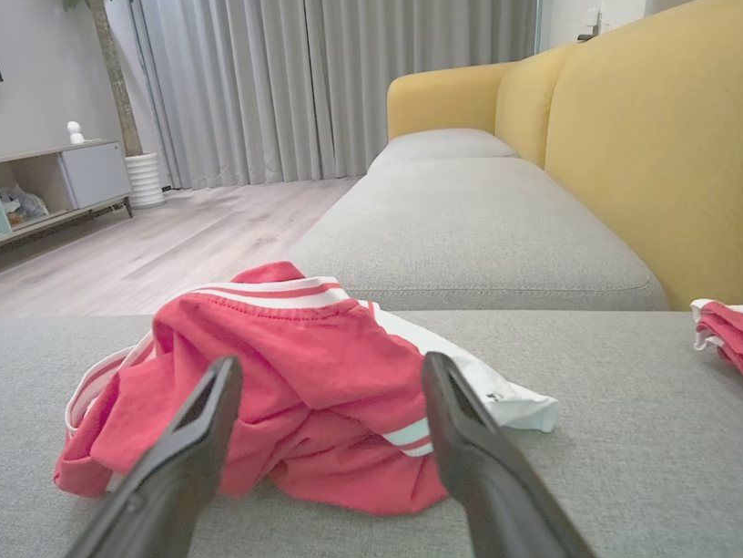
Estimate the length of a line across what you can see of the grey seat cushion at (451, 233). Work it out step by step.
Real size ≈ 49.1 cm
Edge pixels: (306, 233), (614, 233)
Size in pixels = 614 - 306 = 308 px
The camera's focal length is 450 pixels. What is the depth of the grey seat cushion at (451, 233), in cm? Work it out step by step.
Distance from the camera = focal length × real size / size in pixels = 450 × 49.1 / 308 = 71.7 cm
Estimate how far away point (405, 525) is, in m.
0.208
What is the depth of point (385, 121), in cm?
342.4
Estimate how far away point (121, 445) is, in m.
0.192
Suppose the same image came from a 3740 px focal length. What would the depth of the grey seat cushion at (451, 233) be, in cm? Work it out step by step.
Distance from the camera = focal length × real size / size in pixels = 3740 × 49.1 / 308 = 596.2 cm
